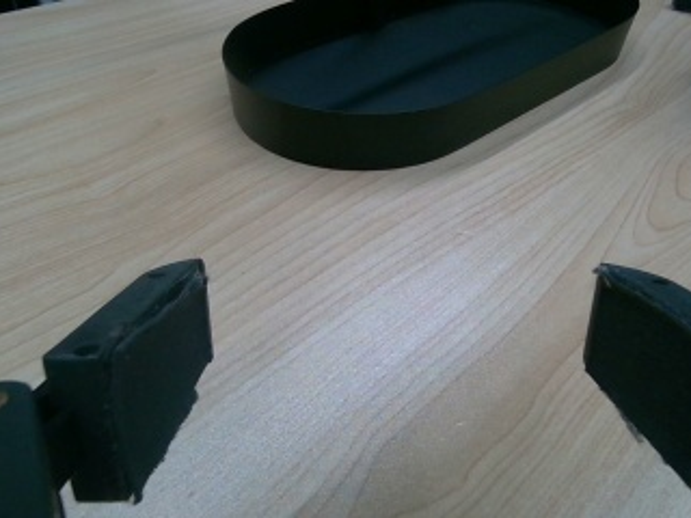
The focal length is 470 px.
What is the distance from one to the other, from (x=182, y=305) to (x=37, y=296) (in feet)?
0.428

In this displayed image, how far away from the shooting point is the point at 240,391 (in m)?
0.151

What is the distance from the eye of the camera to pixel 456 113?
0.735 feet

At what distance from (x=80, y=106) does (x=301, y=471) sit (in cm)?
25.0

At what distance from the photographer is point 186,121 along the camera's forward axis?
0.263 m

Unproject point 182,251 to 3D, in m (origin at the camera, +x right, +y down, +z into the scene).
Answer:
(-0.067, -0.003, 0.194)

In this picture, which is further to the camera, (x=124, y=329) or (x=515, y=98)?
(x=515, y=98)

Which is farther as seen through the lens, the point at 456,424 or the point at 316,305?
the point at 316,305

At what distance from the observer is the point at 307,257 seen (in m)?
0.190

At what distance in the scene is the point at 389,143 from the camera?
22.0 cm

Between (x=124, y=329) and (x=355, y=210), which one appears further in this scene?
(x=355, y=210)

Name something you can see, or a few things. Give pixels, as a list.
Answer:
- tray [413,111]

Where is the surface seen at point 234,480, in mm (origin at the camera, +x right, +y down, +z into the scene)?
(-31, 63, 132)

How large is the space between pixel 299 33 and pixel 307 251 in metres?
0.190

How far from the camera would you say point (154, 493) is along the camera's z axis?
0.130 m

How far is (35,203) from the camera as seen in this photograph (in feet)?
0.708

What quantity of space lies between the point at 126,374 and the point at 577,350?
0.474 ft

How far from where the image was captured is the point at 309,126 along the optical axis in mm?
218
